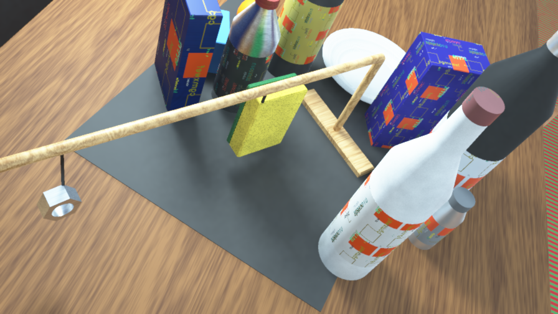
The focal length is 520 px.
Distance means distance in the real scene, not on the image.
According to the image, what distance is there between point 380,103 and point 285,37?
0.173 m

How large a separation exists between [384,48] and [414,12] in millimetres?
182

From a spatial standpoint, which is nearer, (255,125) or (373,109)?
(255,125)

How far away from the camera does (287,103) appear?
612 millimetres

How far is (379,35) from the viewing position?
928 millimetres

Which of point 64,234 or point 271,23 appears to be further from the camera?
point 271,23

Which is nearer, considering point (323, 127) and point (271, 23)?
point (271, 23)

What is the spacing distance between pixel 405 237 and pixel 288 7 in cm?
36.3

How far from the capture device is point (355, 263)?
0.611m

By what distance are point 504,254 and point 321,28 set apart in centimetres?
41.9

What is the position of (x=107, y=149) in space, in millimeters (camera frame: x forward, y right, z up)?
(648, -214, 10)

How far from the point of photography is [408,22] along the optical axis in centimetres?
102.3

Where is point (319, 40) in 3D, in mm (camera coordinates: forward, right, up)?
(760, 60, 171)

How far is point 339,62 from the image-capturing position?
87.7 centimetres

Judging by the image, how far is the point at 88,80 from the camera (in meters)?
0.702

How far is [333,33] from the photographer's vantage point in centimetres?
89.0

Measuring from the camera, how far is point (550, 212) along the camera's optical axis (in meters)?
2.006
